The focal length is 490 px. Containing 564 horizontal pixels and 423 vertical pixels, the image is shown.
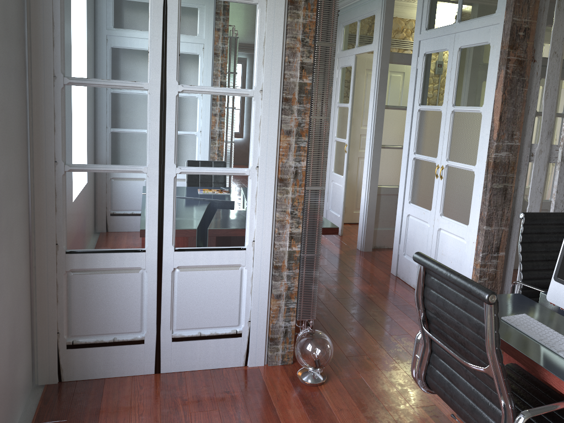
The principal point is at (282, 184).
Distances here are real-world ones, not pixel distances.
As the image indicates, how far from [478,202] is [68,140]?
272 centimetres

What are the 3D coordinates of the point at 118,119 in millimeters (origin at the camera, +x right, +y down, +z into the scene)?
(-836, -330, 2495)

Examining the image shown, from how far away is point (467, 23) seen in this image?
365cm

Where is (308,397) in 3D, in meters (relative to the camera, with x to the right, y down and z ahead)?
(0.14, 1.15, 2.62)

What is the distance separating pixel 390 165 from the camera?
17.9 ft

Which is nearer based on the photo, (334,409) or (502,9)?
(334,409)

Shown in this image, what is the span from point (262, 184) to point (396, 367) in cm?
141

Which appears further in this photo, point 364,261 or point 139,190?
point 364,261

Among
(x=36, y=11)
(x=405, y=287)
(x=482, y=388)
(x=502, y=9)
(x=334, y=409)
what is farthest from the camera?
(x=405, y=287)

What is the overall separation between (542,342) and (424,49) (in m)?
3.04

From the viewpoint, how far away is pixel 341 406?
101 inches

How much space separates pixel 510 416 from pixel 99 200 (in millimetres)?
2047

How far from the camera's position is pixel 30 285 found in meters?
2.51

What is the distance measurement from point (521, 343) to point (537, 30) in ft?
6.65

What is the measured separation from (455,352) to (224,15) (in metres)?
1.92

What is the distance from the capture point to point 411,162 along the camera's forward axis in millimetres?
4420

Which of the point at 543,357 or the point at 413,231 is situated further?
the point at 413,231

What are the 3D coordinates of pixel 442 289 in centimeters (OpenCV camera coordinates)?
(57, 38, 174)

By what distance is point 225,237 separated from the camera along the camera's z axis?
2.75 metres

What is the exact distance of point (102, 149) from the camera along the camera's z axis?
2498 millimetres

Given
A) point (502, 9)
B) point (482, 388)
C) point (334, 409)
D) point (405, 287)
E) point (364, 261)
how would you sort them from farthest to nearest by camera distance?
point (364, 261), point (405, 287), point (502, 9), point (334, 409), point (482, 388)

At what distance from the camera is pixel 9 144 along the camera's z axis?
6.82 feet

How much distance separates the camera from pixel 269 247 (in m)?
2.80
